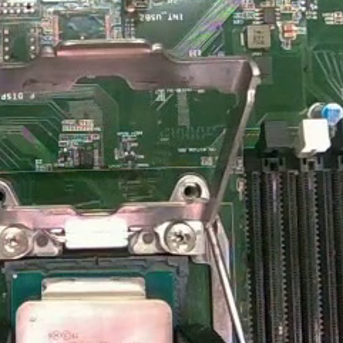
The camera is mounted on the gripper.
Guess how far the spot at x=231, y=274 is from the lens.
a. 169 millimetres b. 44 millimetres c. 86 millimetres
a
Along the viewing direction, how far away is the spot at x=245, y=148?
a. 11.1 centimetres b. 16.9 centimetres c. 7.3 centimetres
b
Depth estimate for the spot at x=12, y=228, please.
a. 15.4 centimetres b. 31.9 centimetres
a
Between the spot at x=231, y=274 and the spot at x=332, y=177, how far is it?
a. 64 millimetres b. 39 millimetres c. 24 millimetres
b
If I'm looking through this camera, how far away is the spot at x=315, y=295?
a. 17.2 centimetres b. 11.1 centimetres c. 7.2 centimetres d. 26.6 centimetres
a
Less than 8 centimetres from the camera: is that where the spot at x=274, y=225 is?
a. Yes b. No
b
